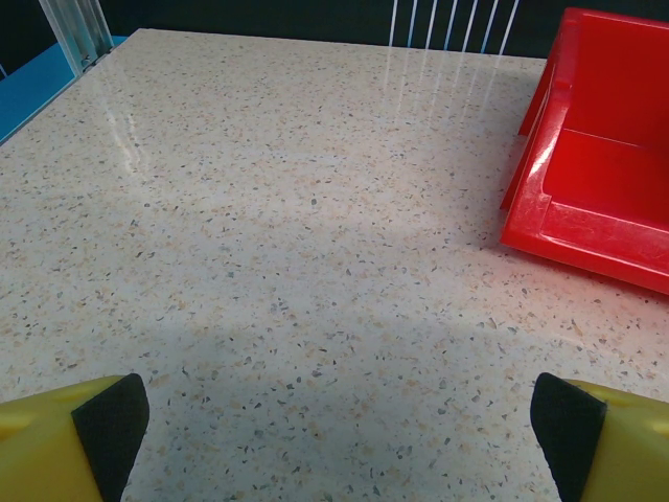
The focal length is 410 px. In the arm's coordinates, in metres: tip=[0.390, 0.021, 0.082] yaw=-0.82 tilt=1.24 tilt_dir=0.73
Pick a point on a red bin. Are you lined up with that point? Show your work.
Red bin: pixel (596, 178)
Going straight down, the gripper lands at: (330, 484)
Gap right in the picture: about 0.173 m
Gap up in the picture: about 0.183 m
Picture right, in the arm's axes = (cos(yaw), sin(yaw)) = (cos(-0.82), sin(-0.82)) = (0.682, -0.731)
Picture up, in the arm's axes = (-sin(yaw), cos(yaw)) = (0.731, 0.682)
Move = gap right * picture right + gap up * picture up = 0.173 * (0.682, -0.731) + 0.183 * (0.731, 0.682) = (0.252, -0.002) m
Target = tip + move = (0.390, 0.021) + (0.252, -0.002) = (0.642, 0.019) m
Length of the move = sqrt(0.252^2 + (-0.002)^2) = 0.252 m
Lined up (within 0.02 m)? 0.252 >= 0.02, so no
